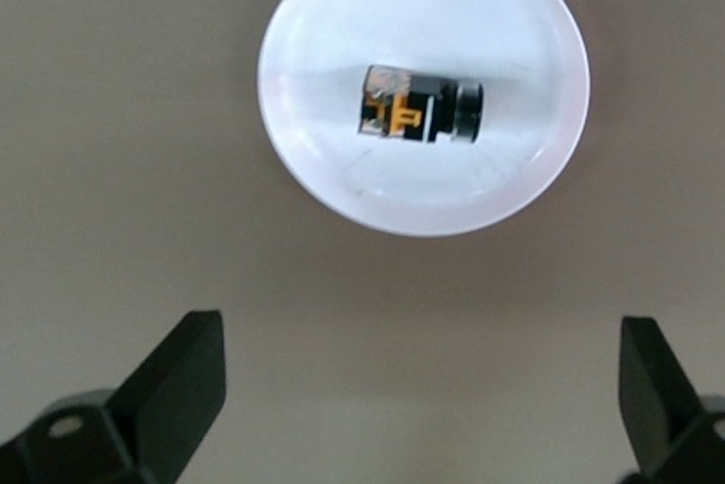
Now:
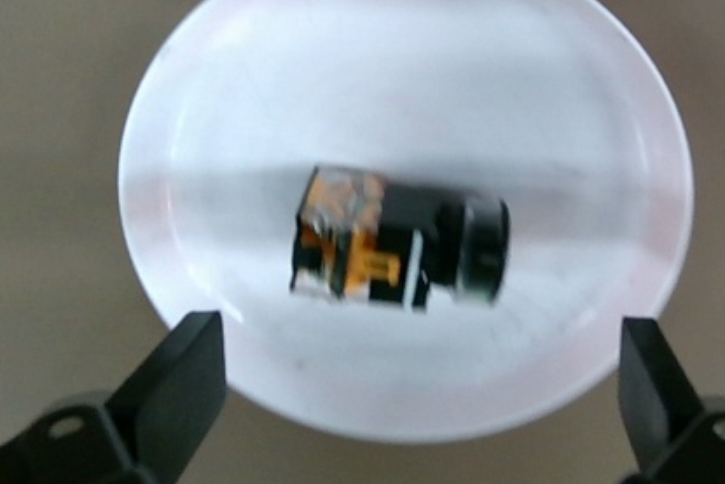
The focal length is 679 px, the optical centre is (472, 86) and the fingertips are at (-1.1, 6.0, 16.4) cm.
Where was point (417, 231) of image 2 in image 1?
[431, 96]
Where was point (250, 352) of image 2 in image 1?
[331, 182]
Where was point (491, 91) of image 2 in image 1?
[472, 20]
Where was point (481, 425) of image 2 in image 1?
[472, 224]
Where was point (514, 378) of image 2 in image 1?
[490, 197]
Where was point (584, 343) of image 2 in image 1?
[531, 174]
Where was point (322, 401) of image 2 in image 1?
[373, 212]
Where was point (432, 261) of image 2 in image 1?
[439, 114]
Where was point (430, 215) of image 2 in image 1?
[438, 88]
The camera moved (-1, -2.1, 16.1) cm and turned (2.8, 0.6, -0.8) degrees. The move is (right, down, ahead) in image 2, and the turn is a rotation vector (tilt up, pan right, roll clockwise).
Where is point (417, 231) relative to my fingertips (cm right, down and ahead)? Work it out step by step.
In image 1: (431, 96)
Lens distortion: small
Without the rotation = (431, 96) rotated by (-2.8, -0.6, 0.8) degrees = (423, 129)
Shift in y = 129 - 231 = -102 px
Pixels from centre = 129 - 86 = 43 px
Depth = (focal length * move down - pixels from centre * move ahead) / shift = (679 * (-2.1) - 43 * 16.1) / (-102) = (-1425.9 - 692.3) / (-102) = -2118.2 / (-102) = 20.8 cm
Right of the camera = (x - centre x) * depth / focal length = (417 - 472) * 20.8 / 679 = -1.7 cm
Down from the camera = (y - centre y) * depth / focal length = (231 - 86) * 20.8 / 679 = 4.4 cm
From the fingertips = (right, down, depth) - fingertips = (-1.7, 4.4, 20.8) - (-1.1, 6.0, 16.4) = (-0.6, -1.6, 4.4) cm
Between the fingers? no
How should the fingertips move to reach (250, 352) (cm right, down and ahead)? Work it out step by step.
In image 1: (331, 182)
Lens distortion: small
Without the rotation = (331, 182) rotated by (-2.8, -0.6, 0.8) degrees = (321, 214)
Shift in y = 214 - 352 = -138 px
Pixels from centre = 214 - 86 = 128 px
Depth = (focal length * move down - pixels from centre * move ahead) / shift = (679 * (-2.1) - 128 * 16.1) / (-138) = (-1425.9 - 2060.8) / (-138) = -3486.7 / (-138) = 25.3 cm
Right of the camera = (x - centre x) * depth / focal length = (250 - 472) * 25.3 / 679 = -8.3 cm
Down from the camera = (y - centre y) * depth / focal length = (352 - 86) * 25.3 / 679 = 9.9 cm
From the fingertips = (right, down, depth) - fingertips = (-8.3, 9.9, 25.3) - (-1.1, 6.0, 16.4) = (-7.2, 3.9, 8.9) cm
Between the fingers? no
